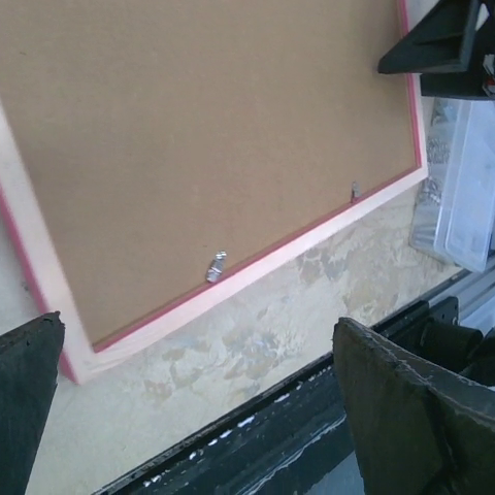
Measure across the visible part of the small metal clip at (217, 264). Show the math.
Physical span: about 2.4 cm
Edges: (209, 282), (224, 251)
Span in pixels = sqrt((224 - 209)^2 + (282 - 251)^2) = 34 px
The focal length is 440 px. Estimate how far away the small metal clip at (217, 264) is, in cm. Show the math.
Distance = focal length * physical span / span in pixels = 440 * 2.4 / 34 = 31.1 cm
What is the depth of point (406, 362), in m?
0.10
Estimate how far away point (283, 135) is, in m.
0.34
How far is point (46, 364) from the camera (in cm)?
13.1
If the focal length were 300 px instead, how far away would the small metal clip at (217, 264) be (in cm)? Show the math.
Distance = focal length * physical span / span in pixels = 300 * 2.4 / 34 = 21.2 cm
